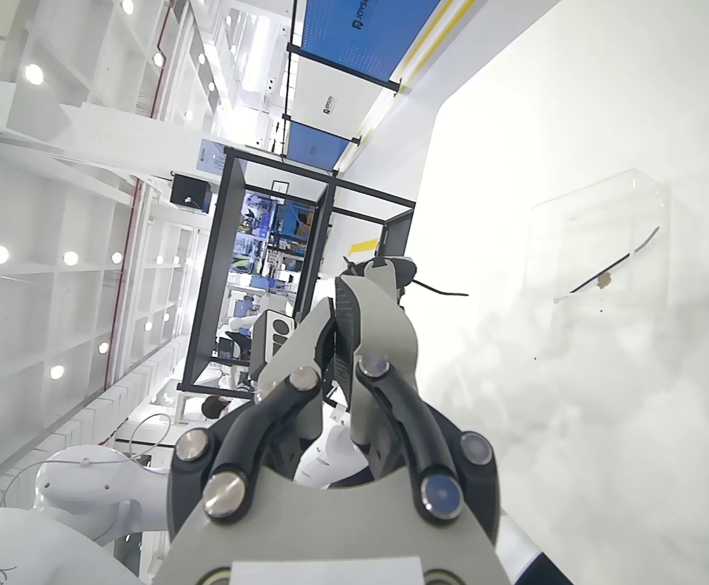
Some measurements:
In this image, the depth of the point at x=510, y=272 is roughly 36.1 cm.
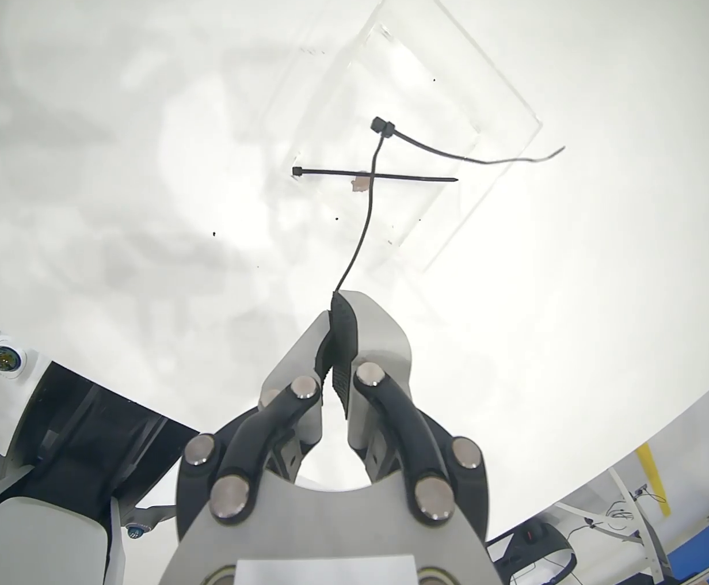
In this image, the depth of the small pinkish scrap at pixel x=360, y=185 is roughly 17.8 cm.
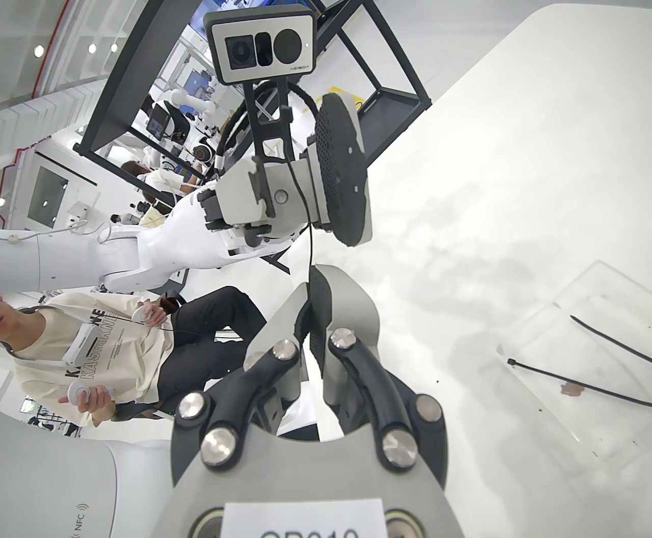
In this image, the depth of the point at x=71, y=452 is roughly 27.8 cm.
